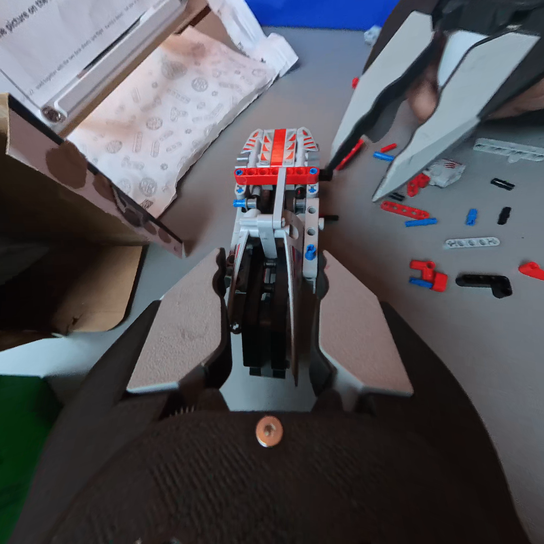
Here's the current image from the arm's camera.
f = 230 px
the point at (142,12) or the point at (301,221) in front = point at (301,221)
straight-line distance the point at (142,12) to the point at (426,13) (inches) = 10.3
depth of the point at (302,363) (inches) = 6.8
